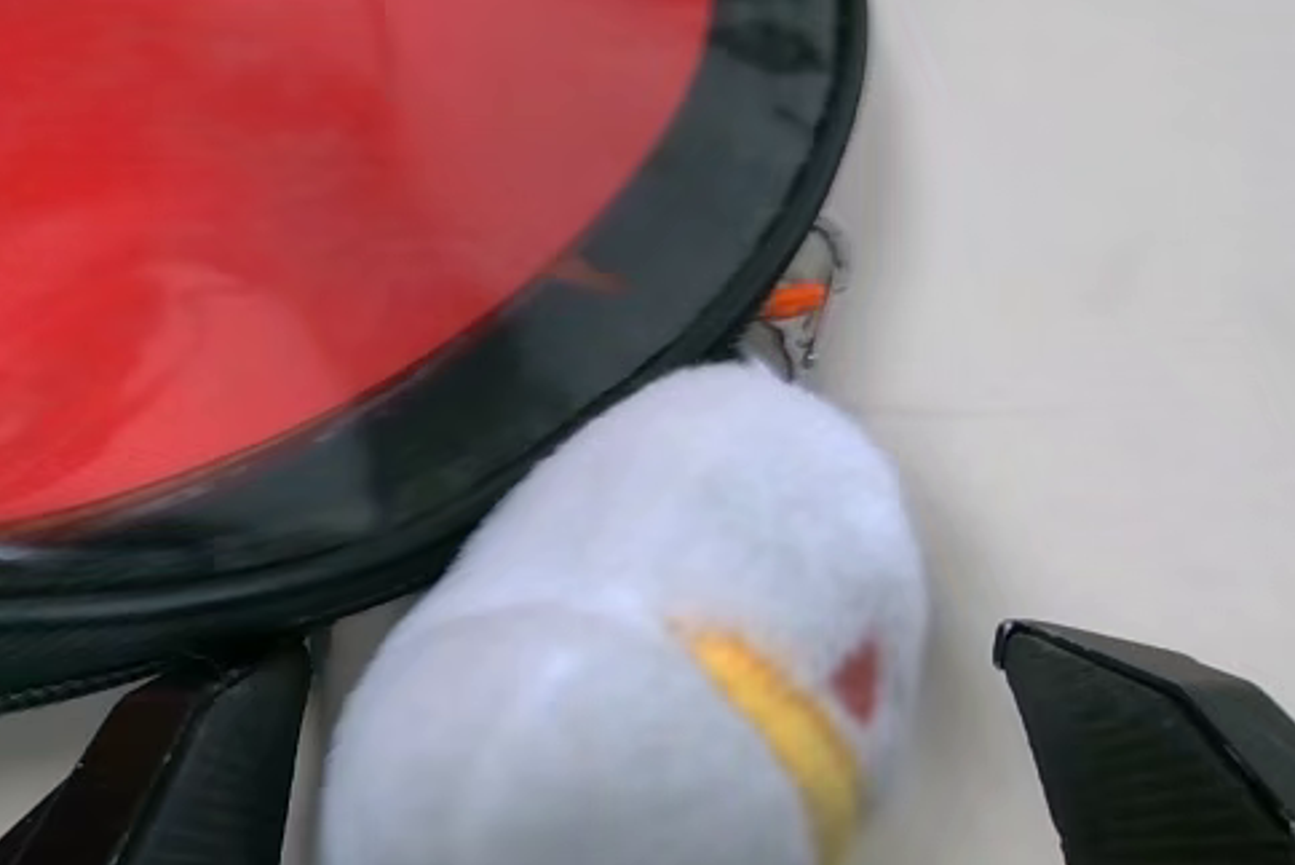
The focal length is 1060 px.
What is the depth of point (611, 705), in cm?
7.5
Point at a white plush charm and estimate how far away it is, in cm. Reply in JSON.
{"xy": [611, 761], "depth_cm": 7.4}
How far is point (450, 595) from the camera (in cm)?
8.1
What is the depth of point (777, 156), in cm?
13.0
